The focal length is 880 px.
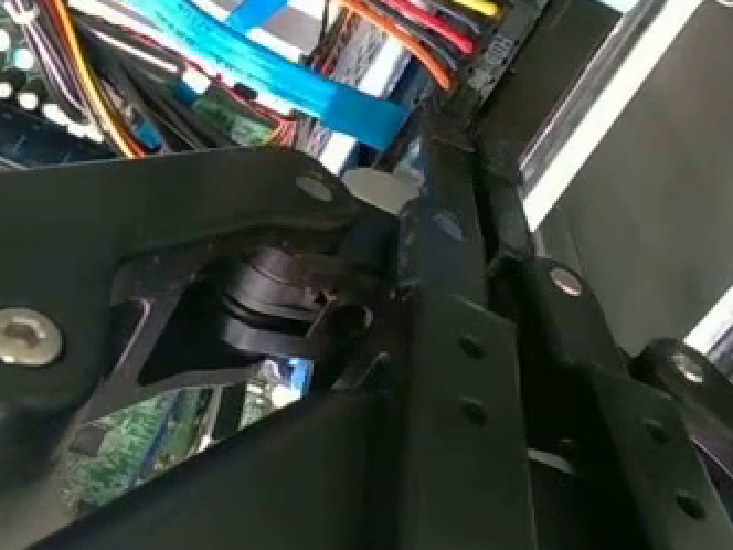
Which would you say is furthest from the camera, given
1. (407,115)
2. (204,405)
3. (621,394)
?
(204,405)

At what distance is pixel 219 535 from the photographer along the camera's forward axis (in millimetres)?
67

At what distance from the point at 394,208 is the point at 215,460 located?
0.059m

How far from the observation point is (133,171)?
0.096 meters

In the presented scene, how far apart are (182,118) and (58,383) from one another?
20.2cm

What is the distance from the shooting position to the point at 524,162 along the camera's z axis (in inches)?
6.60

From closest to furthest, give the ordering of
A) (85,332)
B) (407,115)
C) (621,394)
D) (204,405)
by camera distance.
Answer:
(85,332), (621,394), (407,115), (204,405)

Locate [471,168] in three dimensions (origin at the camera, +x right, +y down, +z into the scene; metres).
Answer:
(0.017, -0.018, 0.144)

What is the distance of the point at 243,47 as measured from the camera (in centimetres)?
15.2

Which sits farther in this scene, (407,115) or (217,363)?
(407,115)

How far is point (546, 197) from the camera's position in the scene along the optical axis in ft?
0.556

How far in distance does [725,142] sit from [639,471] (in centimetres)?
16.3

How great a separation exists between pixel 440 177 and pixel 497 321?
40mm

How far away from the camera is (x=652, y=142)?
0.266m

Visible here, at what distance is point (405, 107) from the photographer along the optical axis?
0.566 ft

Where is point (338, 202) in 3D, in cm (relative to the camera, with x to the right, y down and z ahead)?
(-0.3, -0.9, 11.3)

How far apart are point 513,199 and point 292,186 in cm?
4.7

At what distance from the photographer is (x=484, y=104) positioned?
0.527 feet

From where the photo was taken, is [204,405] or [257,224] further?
[204,405]

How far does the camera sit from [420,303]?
0.308 feet

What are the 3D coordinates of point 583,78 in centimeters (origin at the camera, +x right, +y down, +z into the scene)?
(4.0, -3.6, 15.7)

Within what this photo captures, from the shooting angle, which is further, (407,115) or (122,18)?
(122,18)
